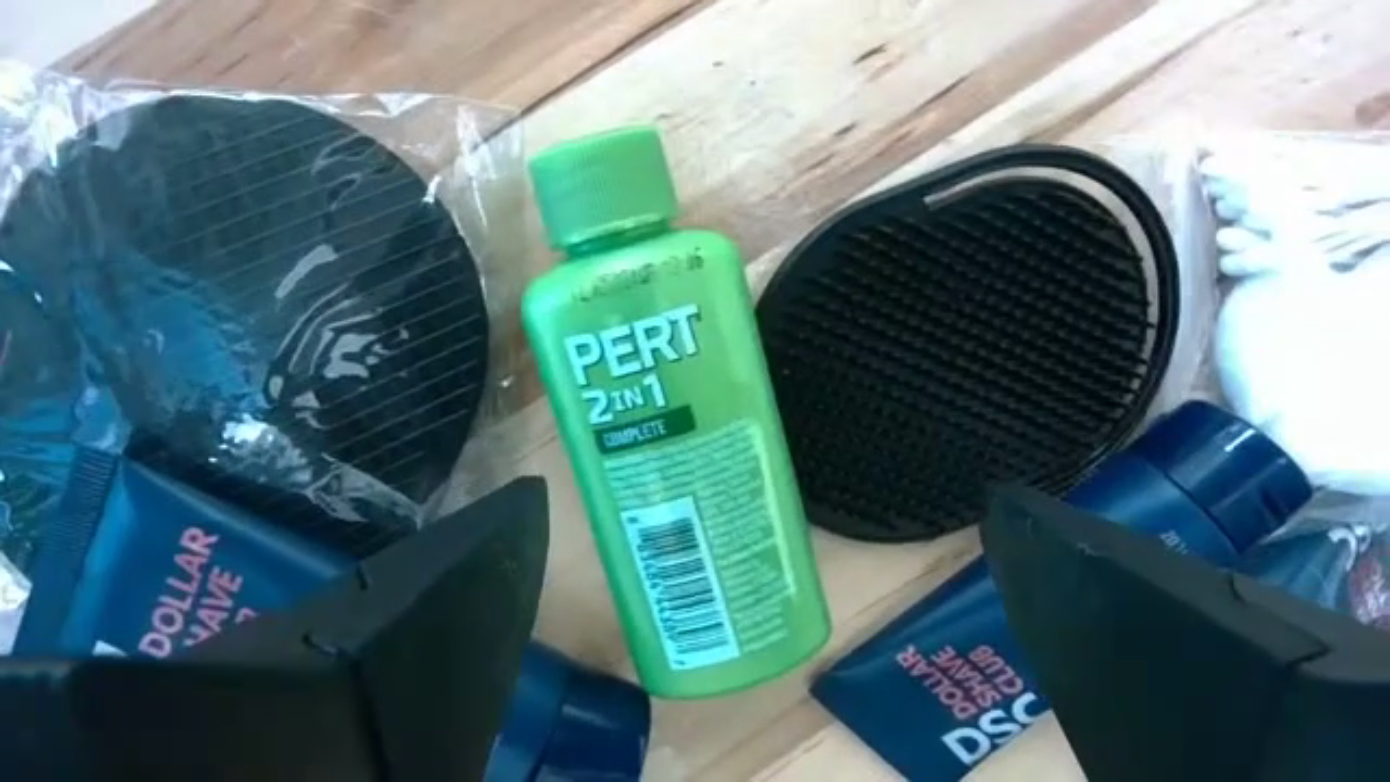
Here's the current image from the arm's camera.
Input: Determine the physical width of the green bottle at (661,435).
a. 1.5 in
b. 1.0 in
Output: a.
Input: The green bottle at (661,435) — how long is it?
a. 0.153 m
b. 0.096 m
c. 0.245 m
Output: b.
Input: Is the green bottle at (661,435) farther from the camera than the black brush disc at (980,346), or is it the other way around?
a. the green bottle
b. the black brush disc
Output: b.
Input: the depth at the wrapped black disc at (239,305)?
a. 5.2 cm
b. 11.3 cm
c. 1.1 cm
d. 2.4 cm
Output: b.
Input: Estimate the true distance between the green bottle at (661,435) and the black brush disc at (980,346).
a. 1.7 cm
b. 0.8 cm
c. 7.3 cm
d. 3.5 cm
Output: c.
